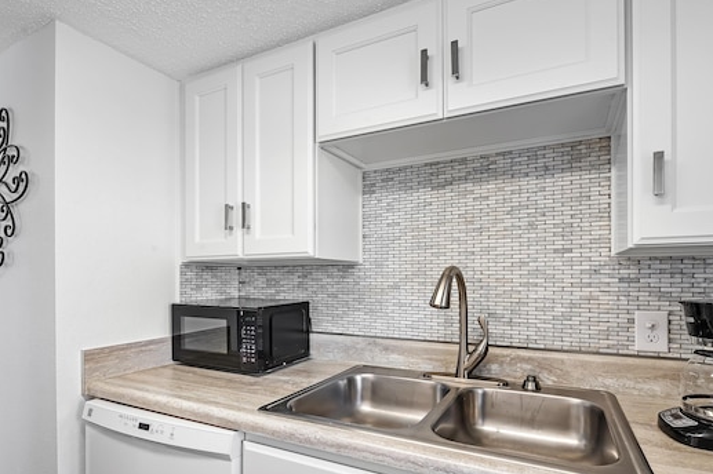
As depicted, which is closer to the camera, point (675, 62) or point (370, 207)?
point (675, 62)

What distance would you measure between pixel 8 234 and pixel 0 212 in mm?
110

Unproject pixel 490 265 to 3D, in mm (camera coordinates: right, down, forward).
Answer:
(504, 107, 1509)

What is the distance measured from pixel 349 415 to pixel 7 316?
4.42 feet

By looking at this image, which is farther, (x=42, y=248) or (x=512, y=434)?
(x=42, y=248)

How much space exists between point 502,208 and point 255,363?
3.55 ft

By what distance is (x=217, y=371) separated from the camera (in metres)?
1.64

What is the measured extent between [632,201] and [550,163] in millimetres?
464

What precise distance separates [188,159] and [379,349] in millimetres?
1174

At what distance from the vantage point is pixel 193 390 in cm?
138

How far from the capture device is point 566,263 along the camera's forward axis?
1.38 m

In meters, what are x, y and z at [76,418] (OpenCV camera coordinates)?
(-0.99, 0.65, 1.49)

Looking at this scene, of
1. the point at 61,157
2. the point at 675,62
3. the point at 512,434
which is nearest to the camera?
the point at 675,62

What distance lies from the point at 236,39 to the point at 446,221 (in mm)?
1066

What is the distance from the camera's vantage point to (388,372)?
1.53 meters

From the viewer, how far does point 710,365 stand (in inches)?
39.5

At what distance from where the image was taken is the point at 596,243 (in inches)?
52.7

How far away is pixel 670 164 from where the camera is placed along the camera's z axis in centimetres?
95

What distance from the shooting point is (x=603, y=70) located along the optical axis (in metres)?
1.02

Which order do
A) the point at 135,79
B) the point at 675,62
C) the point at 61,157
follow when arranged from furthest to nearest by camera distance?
the point at 135,79 > the point at 61,157 > the point at 675,62

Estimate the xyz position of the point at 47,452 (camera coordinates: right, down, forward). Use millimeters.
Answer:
(-1072, 753, 1464)

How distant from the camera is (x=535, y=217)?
1.44 meters
